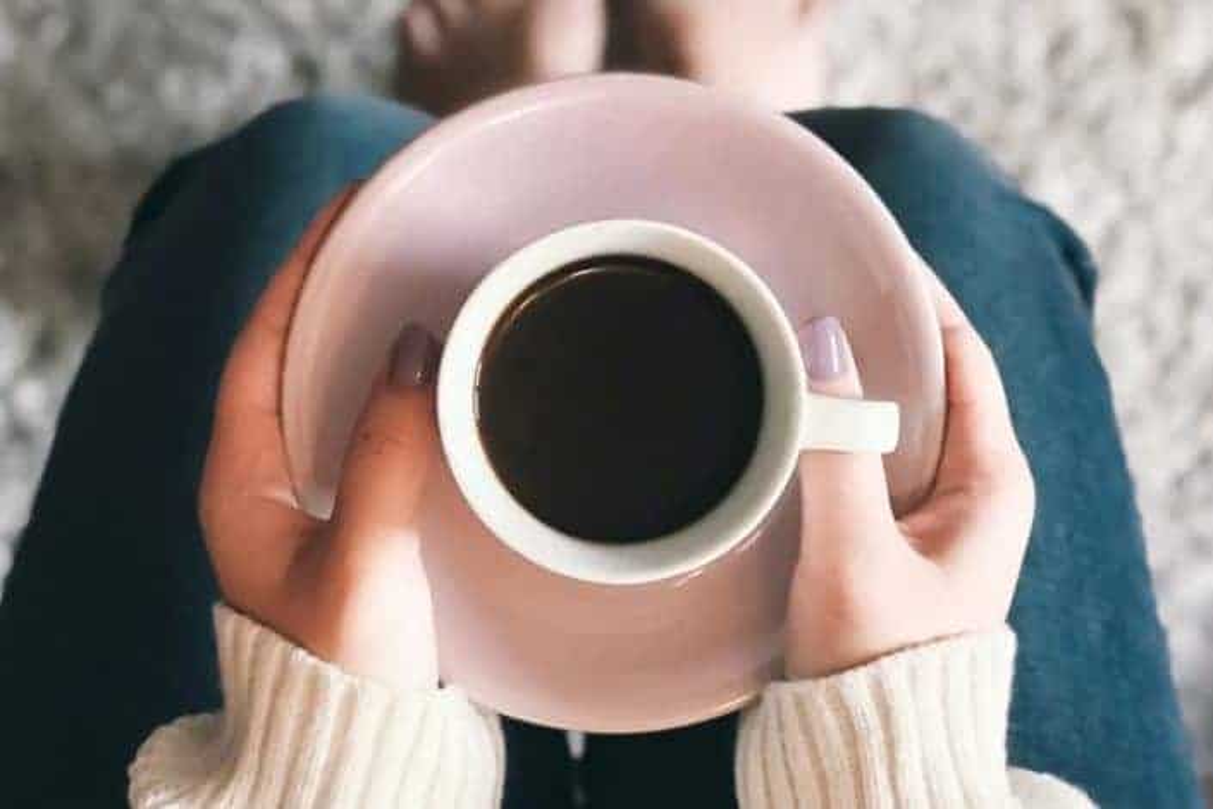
[request] Tell me how wide the pink saucer is.
[reply] 0.150 metres
[request] The white mug: how wide?
[reply] 0.078 metres
[request] Find the distance between the white mug and the camera.
[reply] 0.515 metres
[request] I'd like to know the distance between the pink saucer @ (546, 195) and the white mug @ (775, 431).
[reply] 0.081 metres
